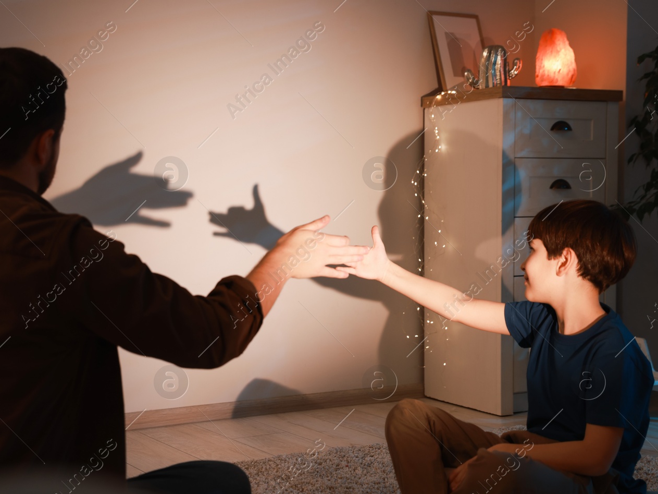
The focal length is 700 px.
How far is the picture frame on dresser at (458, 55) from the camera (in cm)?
328.7
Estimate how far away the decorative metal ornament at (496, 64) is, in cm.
305.7
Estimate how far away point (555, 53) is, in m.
3.186
